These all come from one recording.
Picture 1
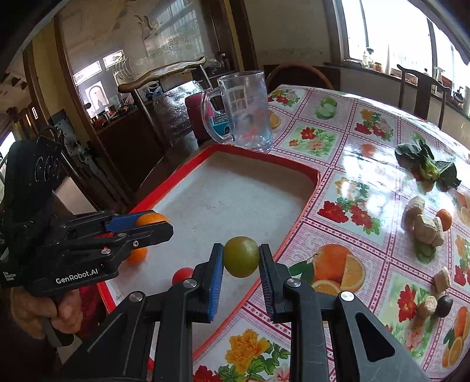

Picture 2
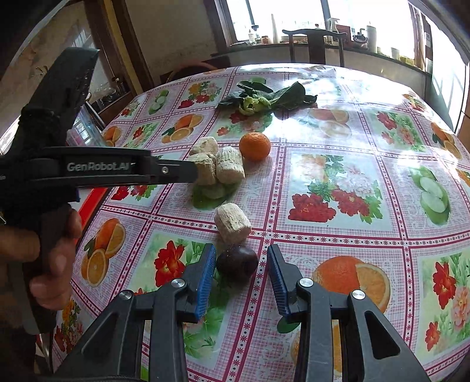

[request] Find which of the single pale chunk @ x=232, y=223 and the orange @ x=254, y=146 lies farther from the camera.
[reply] the orange
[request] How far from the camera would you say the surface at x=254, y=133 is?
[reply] around 18.9 cm
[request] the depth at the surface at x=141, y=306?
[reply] around 6.2 cm
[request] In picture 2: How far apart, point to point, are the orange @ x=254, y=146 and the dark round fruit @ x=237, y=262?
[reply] around 12.3 cm
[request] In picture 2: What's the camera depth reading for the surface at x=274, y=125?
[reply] around 24.2 cm
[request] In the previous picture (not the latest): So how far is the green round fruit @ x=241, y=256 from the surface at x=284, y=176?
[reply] around 17.9 cm
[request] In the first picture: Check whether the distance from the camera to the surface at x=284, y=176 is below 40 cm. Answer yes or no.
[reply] yes
